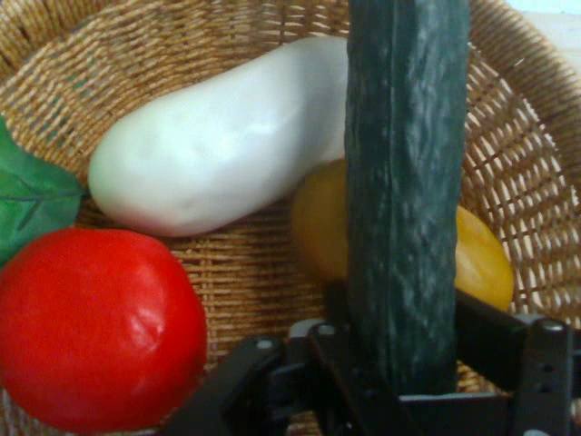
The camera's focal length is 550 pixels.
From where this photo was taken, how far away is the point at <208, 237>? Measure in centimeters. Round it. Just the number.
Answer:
25
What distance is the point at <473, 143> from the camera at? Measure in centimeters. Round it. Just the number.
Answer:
25
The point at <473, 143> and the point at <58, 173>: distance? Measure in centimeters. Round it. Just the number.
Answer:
18
